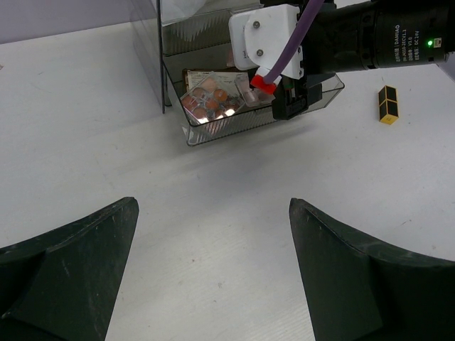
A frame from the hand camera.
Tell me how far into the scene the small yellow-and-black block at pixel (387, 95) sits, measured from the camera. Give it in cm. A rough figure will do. Roughly 52 cm from the viewpoint.
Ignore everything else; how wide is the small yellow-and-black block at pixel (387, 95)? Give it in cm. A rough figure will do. That'd be about 3 cm.
